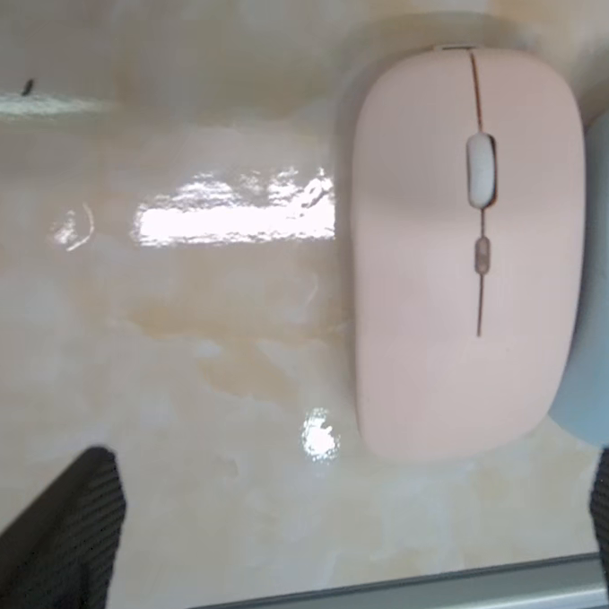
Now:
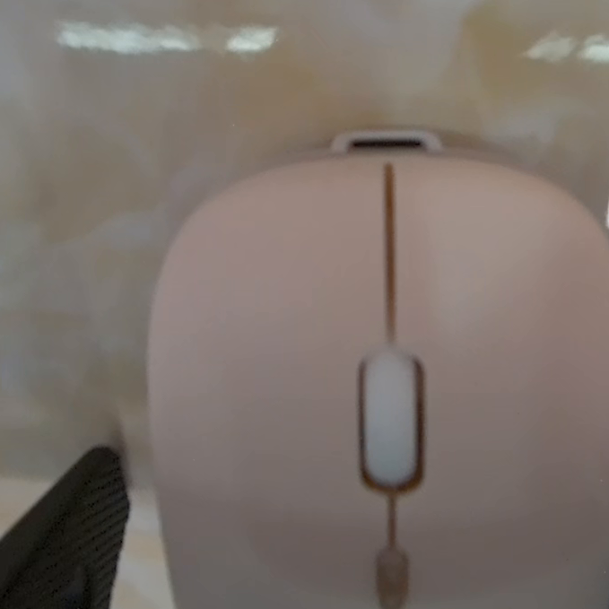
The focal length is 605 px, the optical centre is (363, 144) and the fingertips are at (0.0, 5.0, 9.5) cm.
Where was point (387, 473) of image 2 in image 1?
[481, 197]
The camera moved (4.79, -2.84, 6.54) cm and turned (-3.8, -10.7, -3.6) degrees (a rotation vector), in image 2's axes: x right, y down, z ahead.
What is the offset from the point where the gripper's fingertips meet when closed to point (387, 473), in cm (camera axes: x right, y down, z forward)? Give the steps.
In image 1: (481, 197)
Lens distortion: small
Corrected for the turn = (481, 197) rotated by (3.8, 10.7, 3.6) degrees = (601, 170)
Disparity in y = 170 - 473 = -303 px
Pixels from centre = 170 - 144 = 26 px
Depth = (focal length × move down - pixels from centre × move ahead) / disparity = (605 × (-2.84) - 26 × 6.54) / (-303) = (-1718.2 - 170.04) / (-303) = -1888.24 / (-303) = 6.2 cm
Right of the camera ≈ 0.3 cm
Down from the camera ≈ 3.2 cm
Offset = (right, down, depth) - fingertips = (0.3, 3.2, 6.2) - (0.0, 5.0, 9.5) = (0.3, -1.8, -3.3) cm
Between the fingers? no
